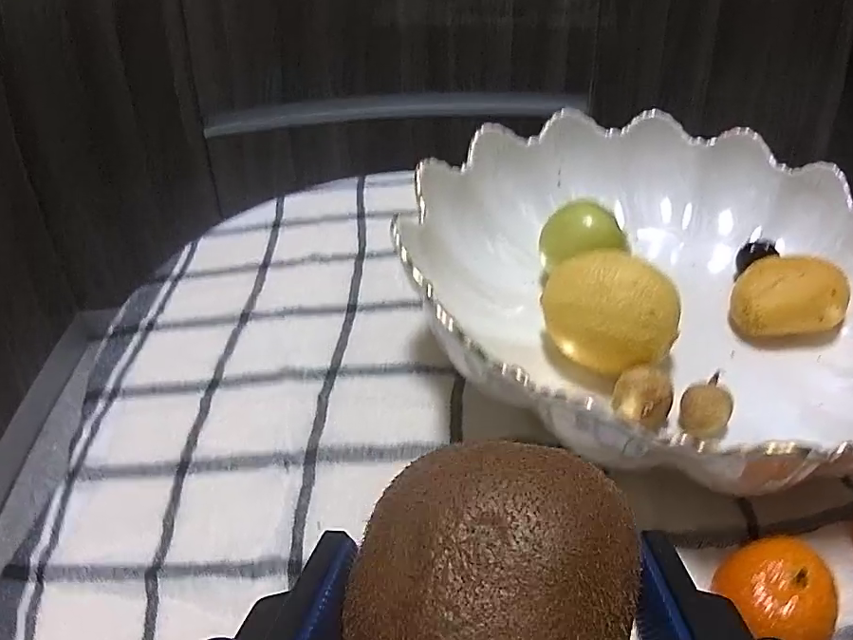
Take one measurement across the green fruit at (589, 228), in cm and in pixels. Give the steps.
Actual size: about 4.1 cm
Edge pixels: (540, 239), (618, 222)
Size in pixels = sqrt((618 - 540)^2 + (239 - 222)^2) = 80 px
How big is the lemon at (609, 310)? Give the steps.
Actual size: about 5.8 cm
Edge pixels: (547, 332), (675, 289)
Size in pixels = sqrt((675 - 547)^2 + (332 - 289)^2) = 135 px
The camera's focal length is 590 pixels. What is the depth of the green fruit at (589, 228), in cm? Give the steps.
Depth = focal length * actual size / size in pixels = 590 * 4.1 / 80 = 30.2 cm
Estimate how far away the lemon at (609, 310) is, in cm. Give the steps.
Depth = focal length * actual size / size in pixels = 590 * 5.8 / 135 = 25.3 cm
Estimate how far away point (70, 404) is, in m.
0.898
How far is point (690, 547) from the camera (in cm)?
21.0
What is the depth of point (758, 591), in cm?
16.3
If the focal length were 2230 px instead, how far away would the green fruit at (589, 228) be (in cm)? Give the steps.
Depth = focal length * actual size / size in pixels = 2230 * 4.1 / 80 = 114.3 cm
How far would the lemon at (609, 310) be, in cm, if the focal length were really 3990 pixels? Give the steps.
Depth = focal length * actual size / size in pixels = 3990 * 5.8 / 135 = 171.4 cm
